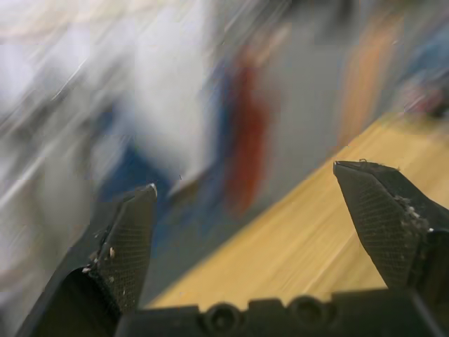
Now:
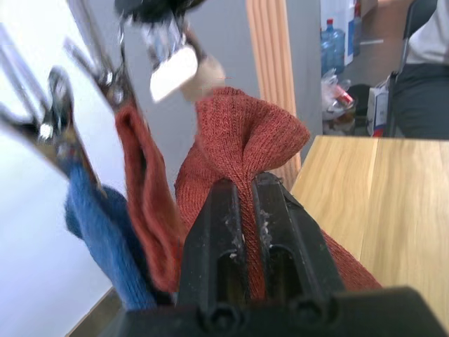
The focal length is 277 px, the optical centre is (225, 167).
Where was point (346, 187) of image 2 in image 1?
[400, 155]
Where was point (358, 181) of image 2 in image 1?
[411, 154]
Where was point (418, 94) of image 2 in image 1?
out of view
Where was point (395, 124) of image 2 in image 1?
out of view
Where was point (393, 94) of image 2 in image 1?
out of view
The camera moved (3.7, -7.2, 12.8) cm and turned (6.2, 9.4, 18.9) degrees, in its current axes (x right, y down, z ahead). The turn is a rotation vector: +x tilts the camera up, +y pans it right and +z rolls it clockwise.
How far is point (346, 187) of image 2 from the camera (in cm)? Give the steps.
Same point in image 1: (400, 155)
Lens distortion: small
Corrected for the turn = (400, 155) rotated by (-6.2, -9.4, -18.9) degrees = (334, 140)
Disparity in y = 140 - 187 = -47 px
Pixels from centre = 140 - 167 = -27 px
Depth = (focal length × move down - pixels from centre × move ahead) / disparity = (277 × (-7.2) - (-27) × 12.8) / (-47) = (-1994.4 - (-345.6)) / (-47) = -1648.8 / (-47) = 35.1 cm
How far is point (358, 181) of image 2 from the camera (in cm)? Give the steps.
Same point in image 1: (411, 154)
Lens distortion: small
Corrected for the turn = (411, 154) rotated by (-6.2, -9.4, -18.9) degrees = (343, 136)
Disparity in y = 136 - 181 = -45 px
Pixels from centre = 136 - 167 = -31 px
Depth = (focal length × move down - pixels from centre × move ahead) / disparity = (277 × (-7.2) - (-31) × 12.8) / (-45) = (-1994.4 - (-396.8)) / (-45) = -1597.6 / (-45) = 35.5 cm
